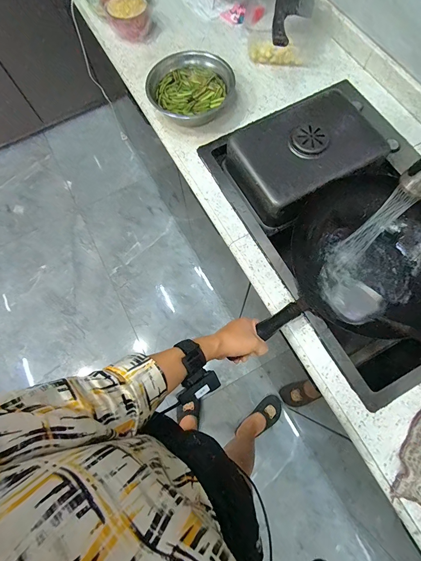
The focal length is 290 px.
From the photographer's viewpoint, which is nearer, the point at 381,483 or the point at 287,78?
the point at 381,483

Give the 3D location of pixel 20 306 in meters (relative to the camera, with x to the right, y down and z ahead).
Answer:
(-0.946, 0.128, 1.438)

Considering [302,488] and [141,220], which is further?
[141,220]

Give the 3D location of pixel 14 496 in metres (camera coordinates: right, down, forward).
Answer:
(-0.130, 0.143, 0.192)

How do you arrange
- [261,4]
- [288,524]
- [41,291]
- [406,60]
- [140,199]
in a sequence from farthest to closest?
[140,199] > [41,291] > [288,524] > [261,4] > [406,60]

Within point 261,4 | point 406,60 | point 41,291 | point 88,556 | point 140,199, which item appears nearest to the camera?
point 88,556

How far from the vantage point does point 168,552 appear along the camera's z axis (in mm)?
204

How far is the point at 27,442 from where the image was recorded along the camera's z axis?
0.253m

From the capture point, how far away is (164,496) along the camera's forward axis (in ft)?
0.795

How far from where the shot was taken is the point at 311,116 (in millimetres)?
648

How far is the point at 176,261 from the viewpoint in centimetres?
150.7

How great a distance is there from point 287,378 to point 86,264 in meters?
1.146

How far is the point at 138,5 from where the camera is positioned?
815 millimetres

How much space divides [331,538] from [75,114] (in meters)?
2.606

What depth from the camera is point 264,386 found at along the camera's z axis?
4.336 ft

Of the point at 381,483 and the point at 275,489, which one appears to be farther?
the point at 275,489

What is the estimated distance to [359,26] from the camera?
0.764 metres

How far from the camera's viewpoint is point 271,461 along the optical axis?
4.033ft

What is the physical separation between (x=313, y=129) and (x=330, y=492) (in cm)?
137.2

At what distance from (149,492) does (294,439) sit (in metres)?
1.202

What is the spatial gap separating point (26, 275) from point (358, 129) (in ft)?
5.037

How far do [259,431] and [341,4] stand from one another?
1483 millimetres

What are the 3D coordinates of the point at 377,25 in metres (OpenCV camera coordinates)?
(0.435, -0.664, 0.750)
